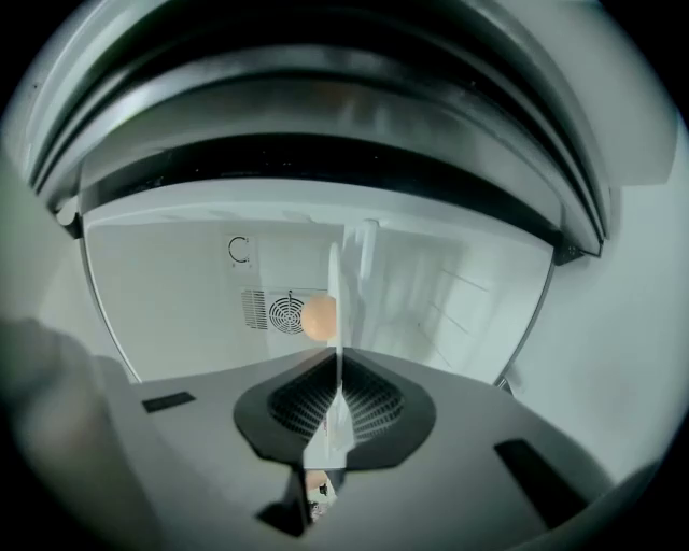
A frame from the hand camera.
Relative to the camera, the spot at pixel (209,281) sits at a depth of 25 centimeters.
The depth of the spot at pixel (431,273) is 27 centimeters.
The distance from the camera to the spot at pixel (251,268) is 27 centimeters.
